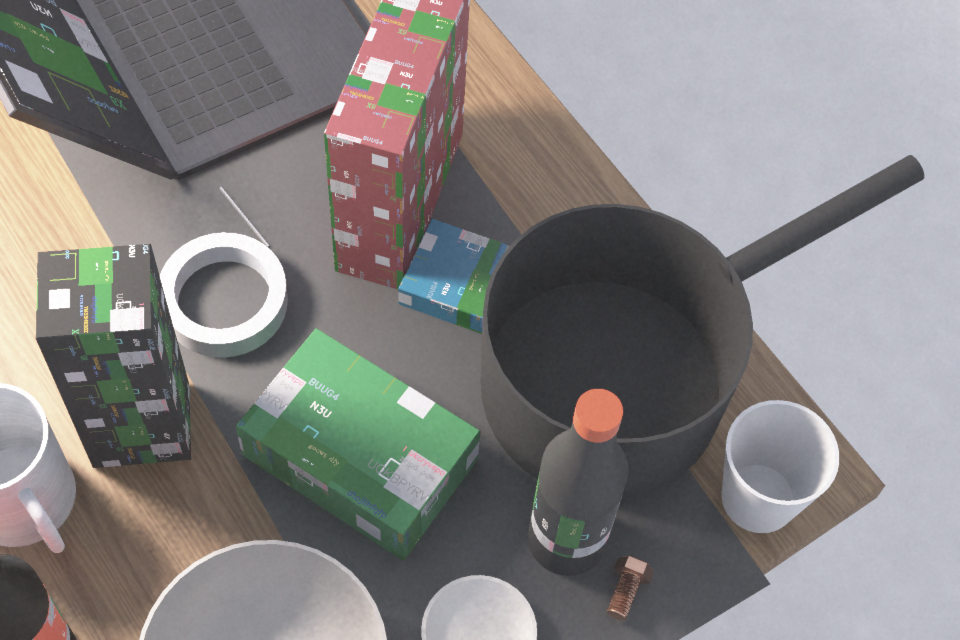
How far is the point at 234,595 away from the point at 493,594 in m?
0.190

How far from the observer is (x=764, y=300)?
2.327m

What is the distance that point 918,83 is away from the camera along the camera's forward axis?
8.286 ft

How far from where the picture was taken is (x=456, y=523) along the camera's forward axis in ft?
3.996

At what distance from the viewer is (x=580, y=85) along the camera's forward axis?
98.31 inches

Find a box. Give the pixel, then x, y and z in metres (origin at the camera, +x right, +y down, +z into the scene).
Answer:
[395, 135], at (-0.061, -0.132, 1.144)

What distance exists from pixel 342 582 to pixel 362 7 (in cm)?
56.3

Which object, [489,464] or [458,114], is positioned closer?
[489,464]

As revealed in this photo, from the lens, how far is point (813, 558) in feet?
7.025

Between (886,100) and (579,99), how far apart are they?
0.485 meters

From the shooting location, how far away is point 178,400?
1.173 metres

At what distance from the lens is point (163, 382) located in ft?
3.651

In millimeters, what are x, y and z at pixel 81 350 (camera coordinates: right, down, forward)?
(-264, 20, 1058)

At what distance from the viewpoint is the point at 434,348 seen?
128.8 cm

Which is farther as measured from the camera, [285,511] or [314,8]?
[314,8]

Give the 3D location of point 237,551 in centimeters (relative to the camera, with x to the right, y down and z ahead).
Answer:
(-17.3, 16.6, 114.1)

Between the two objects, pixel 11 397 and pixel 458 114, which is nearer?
pixel 11 397

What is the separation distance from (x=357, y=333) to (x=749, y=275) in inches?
12.51
